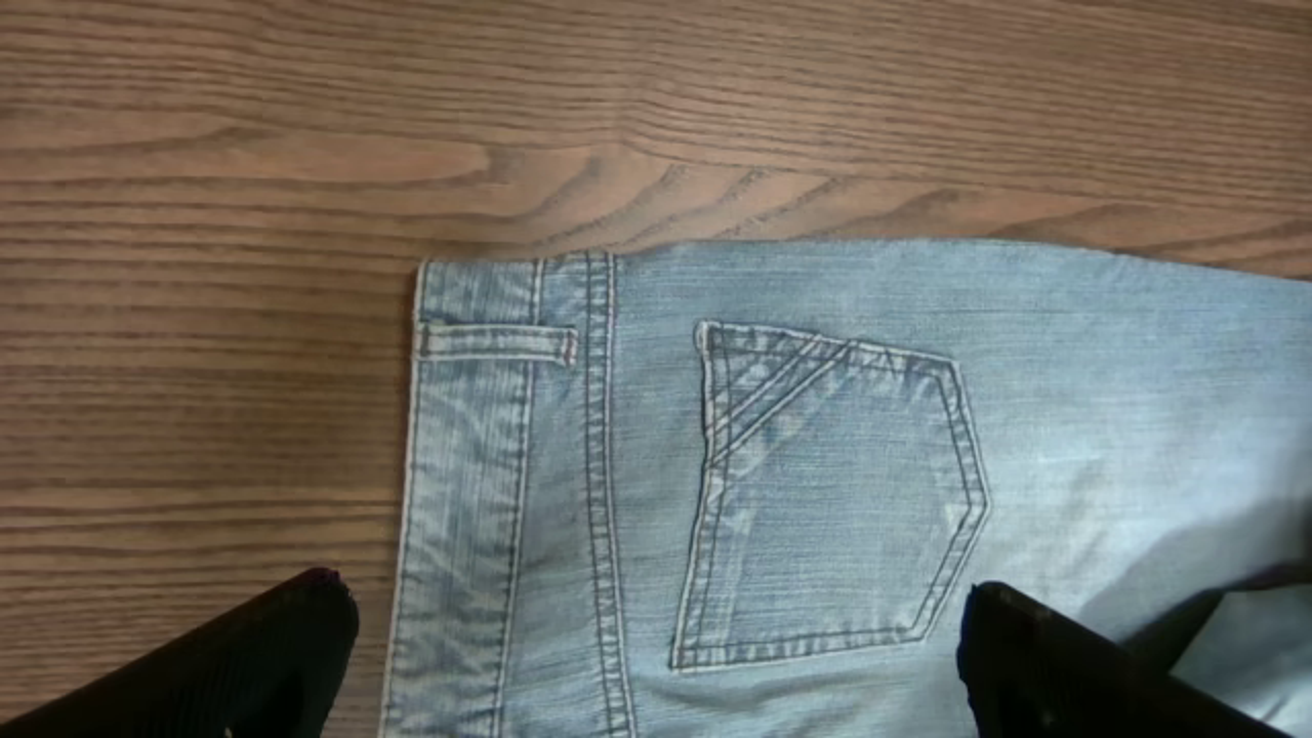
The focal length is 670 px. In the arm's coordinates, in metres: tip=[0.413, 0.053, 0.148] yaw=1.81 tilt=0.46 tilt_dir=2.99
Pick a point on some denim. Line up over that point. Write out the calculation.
Denim: at (759, 439)
Spot straight below the gripper: (577, 448)
Error right in the picture ≈ 0.070 m
Error up in the picture ≈ 0.001 m
Picture right, in the arm's axes = (cos(yaw), sin(yaw)) = (cos(1.81), sin(1.81)) = (-0.237, 0.972)
Picture up, in the arm's axes = (-sin(yaw), cos(yaw)) = (-0.972, -0.237)
Move = error right × picture right + error up × picture up = 0.070 × (-0.237, 0.972) + 0.001 × (-0.972, -0.237) = (-0.018, 0.068) m
New position = tip + move = (0.413, 0.053) + (-0.018, 0.068) = (0.395, 0.121) m
Length of the move = √((-0.018)² + 0.068²) = 0.070 m
Lined up before the move (within 0.02 m)? 0.070 ≥ 0.02, so no
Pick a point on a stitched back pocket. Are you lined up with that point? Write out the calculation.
Stitched back pocket: at (845, 499)
Spot straight below the gripper: (577, 448)
Error right in the picture ≈ 0.107 m
Error up in the picture ≈ -0.023 m
Picture right, in the arm's axes = (cos(yaw), sin(yaw)) = (cos(1.81), sin(1.81)) = (-0.237, 0.972)
Picture up, in the arm's axes = (-sin(yaw), cos(yaw)) = (-0.972, -0.237)
Move = error right × picture right + error up × picture up = 0.107 × (-0.237, 0.972) + (-0.023) × (-0.972, -0.237) = (-0.003, 0.109) m
New position = tip + move = (0.413, 0.053) + (-0.003, 0.109) = (0.410, 0.162) m
Length of the move = √((-0.003)² + 0.109²) = 0.109 m
Lined up (within 0.02 m)? 0.109 ≥ 0.02, so no
